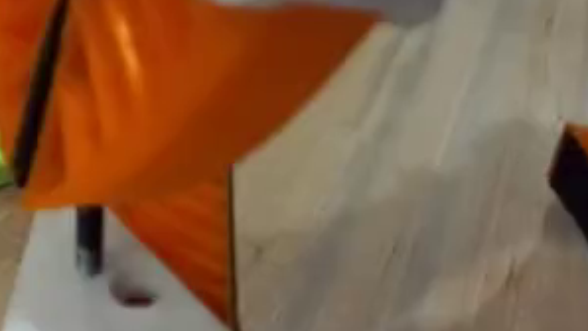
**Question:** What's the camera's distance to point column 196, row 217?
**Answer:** 17.8 centimeters

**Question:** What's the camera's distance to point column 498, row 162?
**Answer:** 48.5 centimeters

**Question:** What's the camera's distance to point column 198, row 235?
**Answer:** 17.5 centimeters

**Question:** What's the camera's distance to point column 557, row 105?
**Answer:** 55.5 centimeters

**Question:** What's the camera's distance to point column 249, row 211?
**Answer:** 39.7 centimeters

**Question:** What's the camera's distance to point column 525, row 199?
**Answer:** 46.1 centimeters

